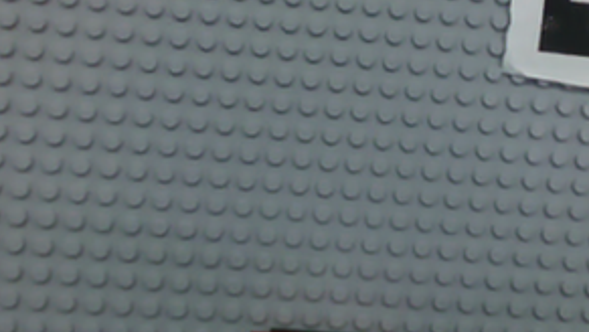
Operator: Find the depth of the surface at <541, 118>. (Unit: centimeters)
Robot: About 28.0 cm from the camera.
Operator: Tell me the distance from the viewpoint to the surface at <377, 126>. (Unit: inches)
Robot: Looks like 10.9 in.
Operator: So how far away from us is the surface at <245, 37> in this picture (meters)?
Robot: Roughly 0.269 m.
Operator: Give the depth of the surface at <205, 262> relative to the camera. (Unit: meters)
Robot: Maybe 0.276 m.
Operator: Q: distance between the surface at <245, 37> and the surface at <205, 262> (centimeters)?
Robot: About 6.8 cm.
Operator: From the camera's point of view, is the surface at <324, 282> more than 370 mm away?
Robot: No.
